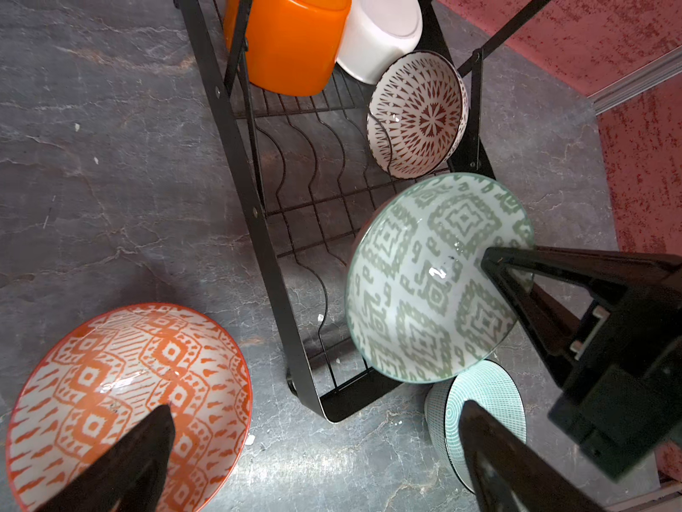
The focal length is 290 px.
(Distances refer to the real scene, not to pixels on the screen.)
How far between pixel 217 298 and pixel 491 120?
0.497 m

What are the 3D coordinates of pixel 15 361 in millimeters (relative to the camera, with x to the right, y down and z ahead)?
(-222, 67, 176)

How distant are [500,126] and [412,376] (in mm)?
474

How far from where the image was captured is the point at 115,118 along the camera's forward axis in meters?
0.230

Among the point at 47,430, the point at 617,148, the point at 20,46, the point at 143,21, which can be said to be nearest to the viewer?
the point at 47,430

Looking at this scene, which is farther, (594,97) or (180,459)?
(594,97)

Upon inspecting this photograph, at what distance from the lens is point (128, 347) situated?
0.181m

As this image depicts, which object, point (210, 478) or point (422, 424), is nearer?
point (210, 478)

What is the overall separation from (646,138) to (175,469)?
3.139 feet

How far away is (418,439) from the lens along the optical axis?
32.0cm

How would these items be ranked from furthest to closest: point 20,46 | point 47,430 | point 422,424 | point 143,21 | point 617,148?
point 617,148 > point 422,424 > point 143,21 > point 20,46 > point 47,430

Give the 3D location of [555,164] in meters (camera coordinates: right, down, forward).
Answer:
(0.391, -0.157, 0.566)

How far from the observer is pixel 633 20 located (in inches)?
22.05

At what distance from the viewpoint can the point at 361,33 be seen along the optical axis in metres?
0.289

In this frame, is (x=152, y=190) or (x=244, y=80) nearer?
(x=244, y=80)

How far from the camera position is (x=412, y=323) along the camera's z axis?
0.206 meters

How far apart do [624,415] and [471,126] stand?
302 millimetres

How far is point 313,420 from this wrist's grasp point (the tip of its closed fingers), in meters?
0.197

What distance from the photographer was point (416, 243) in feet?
0.651

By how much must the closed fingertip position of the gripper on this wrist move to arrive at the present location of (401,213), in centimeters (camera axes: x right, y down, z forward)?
(4.5, -7.5, 8.4)

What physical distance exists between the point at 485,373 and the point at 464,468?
8.8 centimetres

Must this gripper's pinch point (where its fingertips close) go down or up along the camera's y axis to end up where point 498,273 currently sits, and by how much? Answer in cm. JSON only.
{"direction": "up", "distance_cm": 4.0}

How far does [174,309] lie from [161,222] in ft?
0.340

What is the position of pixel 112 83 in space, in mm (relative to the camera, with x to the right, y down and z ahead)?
(-201, -141, 233)

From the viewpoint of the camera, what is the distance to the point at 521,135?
53.2 cm

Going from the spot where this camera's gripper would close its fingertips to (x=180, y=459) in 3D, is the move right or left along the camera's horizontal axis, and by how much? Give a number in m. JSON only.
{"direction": "left", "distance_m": 0.098}

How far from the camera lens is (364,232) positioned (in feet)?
0.491
